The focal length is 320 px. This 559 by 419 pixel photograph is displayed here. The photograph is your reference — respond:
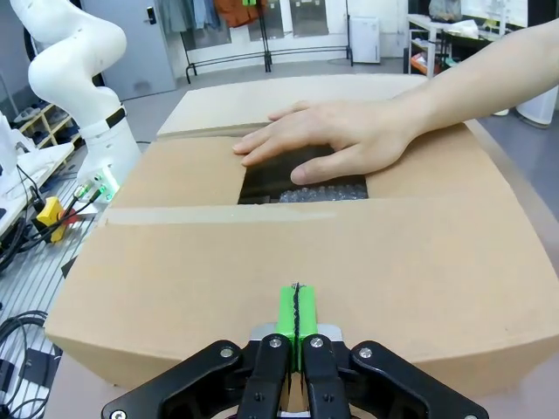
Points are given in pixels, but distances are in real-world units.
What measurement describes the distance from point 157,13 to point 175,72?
86.7 centimetres

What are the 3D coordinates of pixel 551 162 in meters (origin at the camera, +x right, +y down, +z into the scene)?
(2.089, -0.421, 1.770)

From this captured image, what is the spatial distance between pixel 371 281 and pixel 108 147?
2.126 feet

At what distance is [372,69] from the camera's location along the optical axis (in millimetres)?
3332

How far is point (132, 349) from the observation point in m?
0.15

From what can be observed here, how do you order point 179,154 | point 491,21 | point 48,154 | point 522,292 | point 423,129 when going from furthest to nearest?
point 491,21
point 48,154
point 179,154
point 423,129
point 522,292

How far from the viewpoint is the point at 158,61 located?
331.7cm

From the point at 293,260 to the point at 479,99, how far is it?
0.783 feet

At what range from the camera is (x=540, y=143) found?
6.486 ft

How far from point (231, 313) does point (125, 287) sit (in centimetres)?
7.3

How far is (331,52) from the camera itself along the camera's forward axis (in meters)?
3.63

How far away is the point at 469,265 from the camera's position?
157 millimetres

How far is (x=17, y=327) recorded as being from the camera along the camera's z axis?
417 mm

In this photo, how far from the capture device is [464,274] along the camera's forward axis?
0.15 metres

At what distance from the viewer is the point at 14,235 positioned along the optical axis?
1.930ft

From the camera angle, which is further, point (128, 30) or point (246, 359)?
point (128, 30)

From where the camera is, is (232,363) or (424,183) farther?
(424,183)

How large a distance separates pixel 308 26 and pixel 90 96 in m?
3.63

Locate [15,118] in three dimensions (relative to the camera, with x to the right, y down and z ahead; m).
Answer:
(-2.512, -0.937, 2.118)

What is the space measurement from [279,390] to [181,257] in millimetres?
126

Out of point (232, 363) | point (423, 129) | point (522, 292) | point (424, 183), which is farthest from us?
point (423, 129)

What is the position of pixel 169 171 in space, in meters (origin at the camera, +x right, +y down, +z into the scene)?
(-0.105, -0.043, 0.284)

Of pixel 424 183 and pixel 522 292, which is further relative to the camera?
pixel 424 183
